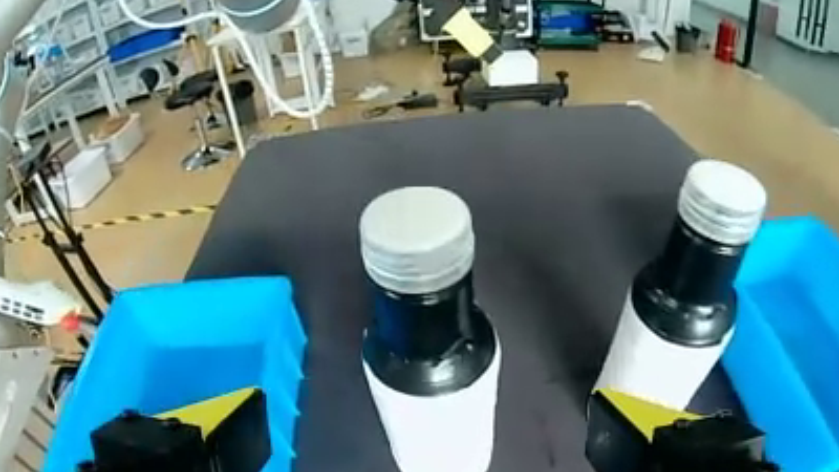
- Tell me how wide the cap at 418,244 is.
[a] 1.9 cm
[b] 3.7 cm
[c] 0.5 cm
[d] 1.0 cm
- [b] 3.7 cm
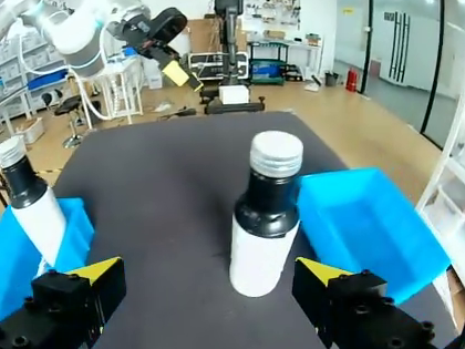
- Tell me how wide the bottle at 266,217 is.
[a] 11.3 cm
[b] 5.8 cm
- [b] 5.8 cm
